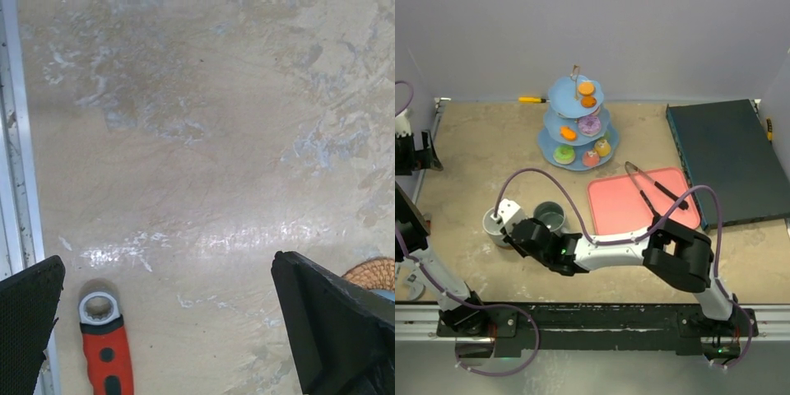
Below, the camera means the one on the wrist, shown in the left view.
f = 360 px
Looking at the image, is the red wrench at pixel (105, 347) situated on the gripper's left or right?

left

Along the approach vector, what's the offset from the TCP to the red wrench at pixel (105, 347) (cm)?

2.2

